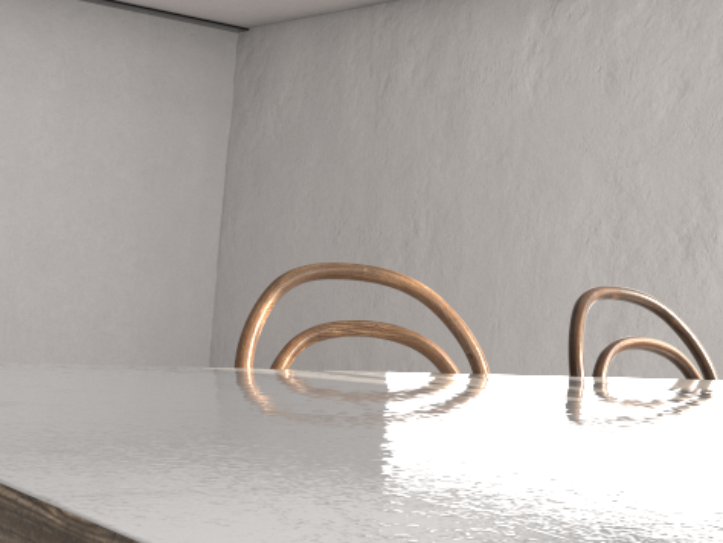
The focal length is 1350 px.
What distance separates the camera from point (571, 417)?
1.31m

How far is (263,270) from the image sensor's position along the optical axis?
332 inches

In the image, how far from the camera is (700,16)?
5722 millimetres

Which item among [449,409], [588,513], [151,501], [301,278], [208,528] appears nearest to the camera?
[208,528]

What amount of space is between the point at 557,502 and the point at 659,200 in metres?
5.24

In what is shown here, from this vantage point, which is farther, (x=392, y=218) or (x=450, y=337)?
(x=392, y=218)

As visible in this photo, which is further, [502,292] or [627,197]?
[502,292]

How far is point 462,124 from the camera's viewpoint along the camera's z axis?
22.9ft

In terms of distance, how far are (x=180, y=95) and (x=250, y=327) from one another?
7029 mm

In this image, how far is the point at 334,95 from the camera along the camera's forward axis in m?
7.93

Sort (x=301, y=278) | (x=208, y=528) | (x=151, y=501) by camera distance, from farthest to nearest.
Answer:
(x=301, y=278) > (x=151, y=501) > (x=208, y=528)

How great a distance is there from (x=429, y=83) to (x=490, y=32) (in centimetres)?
52

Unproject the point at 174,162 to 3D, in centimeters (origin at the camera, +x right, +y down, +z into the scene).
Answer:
(-119, -70, 866)

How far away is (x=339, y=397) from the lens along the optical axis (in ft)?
4.42

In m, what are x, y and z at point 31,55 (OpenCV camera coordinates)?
(-1.95, -1.28, 8.08)

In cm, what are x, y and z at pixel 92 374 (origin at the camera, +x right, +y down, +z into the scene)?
(-27, 10, 140)

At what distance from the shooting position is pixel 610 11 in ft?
20.2

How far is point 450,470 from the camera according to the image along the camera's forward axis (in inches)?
34.4

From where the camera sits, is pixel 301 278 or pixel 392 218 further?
pixel 392 218

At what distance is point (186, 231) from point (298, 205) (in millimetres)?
945

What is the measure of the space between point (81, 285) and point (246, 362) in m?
6.73

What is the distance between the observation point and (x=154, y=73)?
337 inches

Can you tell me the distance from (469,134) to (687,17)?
148 cm
